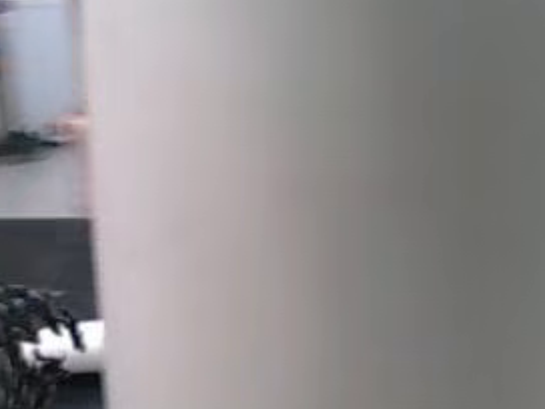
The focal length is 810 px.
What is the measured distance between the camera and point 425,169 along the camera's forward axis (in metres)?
0.040

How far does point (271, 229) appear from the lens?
4.2 centimetres

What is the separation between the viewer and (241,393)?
0.045 metres

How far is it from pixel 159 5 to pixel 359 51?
0.39 inches

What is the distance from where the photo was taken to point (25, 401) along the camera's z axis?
0.256 feet

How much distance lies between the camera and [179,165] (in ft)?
0.138

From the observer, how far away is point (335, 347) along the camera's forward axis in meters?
0.043

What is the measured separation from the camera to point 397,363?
43mm

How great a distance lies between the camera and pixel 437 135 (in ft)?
0.129

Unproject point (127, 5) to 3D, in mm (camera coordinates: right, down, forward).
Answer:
(-7, -10, 42)

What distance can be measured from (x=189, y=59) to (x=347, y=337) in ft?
0.053

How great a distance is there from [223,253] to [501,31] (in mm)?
17

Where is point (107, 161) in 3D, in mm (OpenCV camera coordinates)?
(-9, -3, 46)

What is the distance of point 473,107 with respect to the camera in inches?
1.54

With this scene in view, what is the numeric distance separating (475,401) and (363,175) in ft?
0.046

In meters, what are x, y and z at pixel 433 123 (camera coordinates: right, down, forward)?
(0.007, -0.004, 0.039)
